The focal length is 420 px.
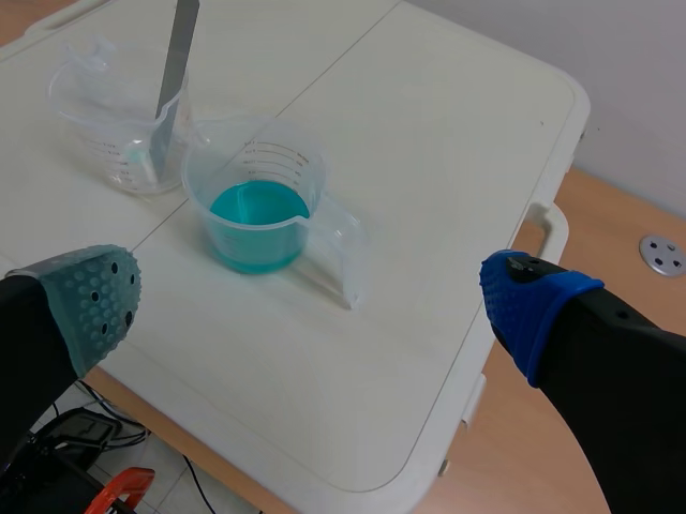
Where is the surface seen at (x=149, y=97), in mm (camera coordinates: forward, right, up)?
(357, -171, 134)

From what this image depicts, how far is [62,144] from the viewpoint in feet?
1.259

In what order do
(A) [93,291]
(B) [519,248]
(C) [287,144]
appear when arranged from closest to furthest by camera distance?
(A) [93,291] → (C) [287,144] → (B) [519,248]

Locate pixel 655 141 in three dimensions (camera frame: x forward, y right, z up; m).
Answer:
(0.641, 0.476, 0.174)

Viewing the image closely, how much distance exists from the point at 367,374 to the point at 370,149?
9.07 inches

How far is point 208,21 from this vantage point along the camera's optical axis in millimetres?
494

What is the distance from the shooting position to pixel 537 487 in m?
0.463

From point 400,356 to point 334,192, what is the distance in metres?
0.165

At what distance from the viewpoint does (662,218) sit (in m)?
0.699

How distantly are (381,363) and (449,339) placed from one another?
62 mm

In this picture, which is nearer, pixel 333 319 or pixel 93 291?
pixel 93 291

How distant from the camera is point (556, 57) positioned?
63.5cm

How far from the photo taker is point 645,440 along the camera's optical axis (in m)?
0.066

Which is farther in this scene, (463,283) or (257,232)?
(463,283)

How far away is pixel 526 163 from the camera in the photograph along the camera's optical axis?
1.506 feet

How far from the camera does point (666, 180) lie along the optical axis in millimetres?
671

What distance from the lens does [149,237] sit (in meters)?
0.349

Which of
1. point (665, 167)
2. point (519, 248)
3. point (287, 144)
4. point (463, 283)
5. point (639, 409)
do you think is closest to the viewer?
point (639, 409)

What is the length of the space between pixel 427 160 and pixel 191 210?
0.239 metres

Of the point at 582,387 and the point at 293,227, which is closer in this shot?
the point at 582,387

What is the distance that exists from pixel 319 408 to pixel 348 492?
0.057 metres

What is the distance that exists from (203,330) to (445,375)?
190 mm

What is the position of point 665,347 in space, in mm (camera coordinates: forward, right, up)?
(63, 48, -14)
